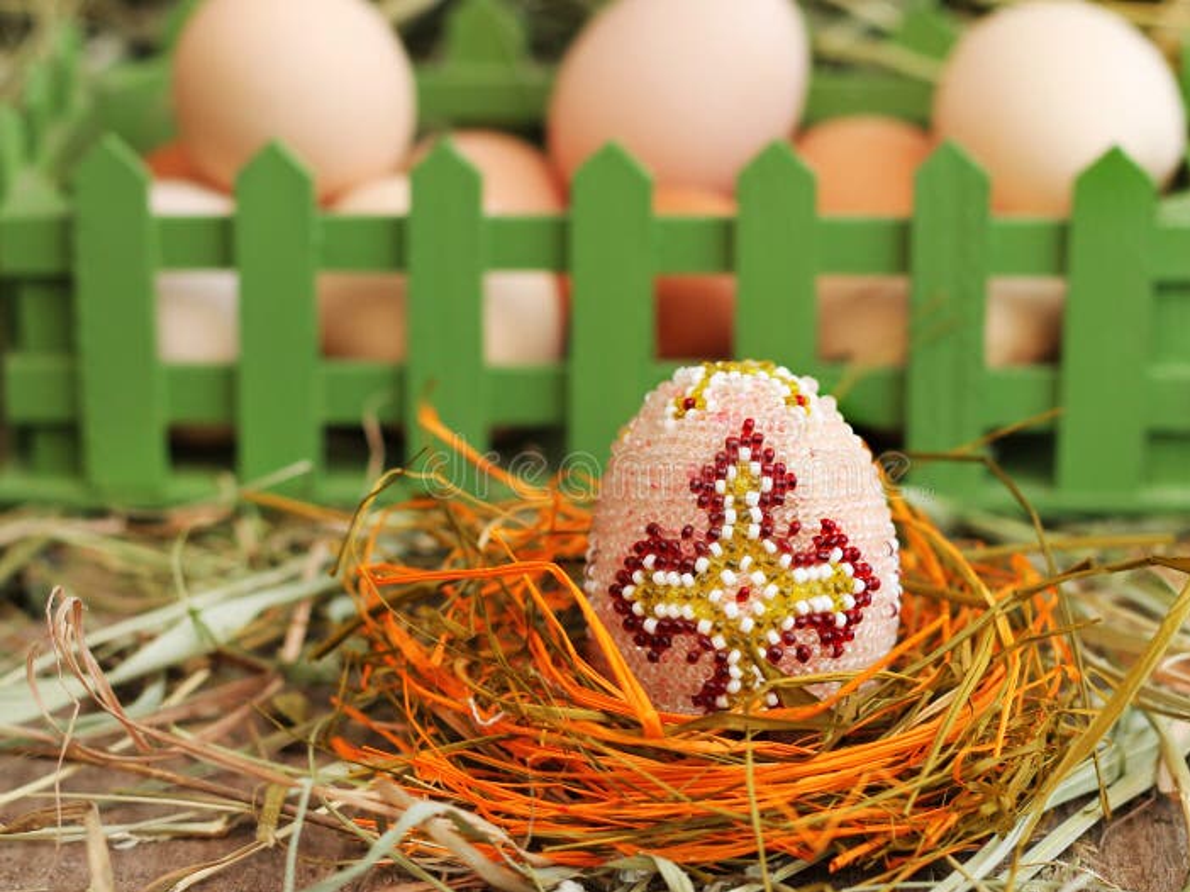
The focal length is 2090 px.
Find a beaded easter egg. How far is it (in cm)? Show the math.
Location: (743, 541)
Edge pixels: (733, 365), (750, 704)
Size in pixels = √((750 - 733)² + (704 - 365)²) = 339 px
Actual size ≈ 5.5 cm
Distance = focal length · actual size / size in pixels = 2090 · 5.5 / 339 = 33.9 cm
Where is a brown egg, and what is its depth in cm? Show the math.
Location: (863, 192)
Edge pixels: (863, 116), (863, 363)
Size in pixels = 363 - 116 = 247 px
Actual size ≈ 6.0 cm
Distance = focal length · actual size / size in pixels = 2090 · 6.0 / 247 = 50.8 cm
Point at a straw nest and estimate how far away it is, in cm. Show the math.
Location: (700, 772)
Edge pixels: (355, 663), (1087, 745)
Size in pixels = √((1087 - 355)² + (745 - 663)²) = 737 px
Actual size ≈ 11.9 cm
Distance = focal length · actual size / size in pixels = 2090 · 11.9 / 737 = 33.7 cm
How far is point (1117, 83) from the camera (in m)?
0.48
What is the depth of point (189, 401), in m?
0.49
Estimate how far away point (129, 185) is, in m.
0.47
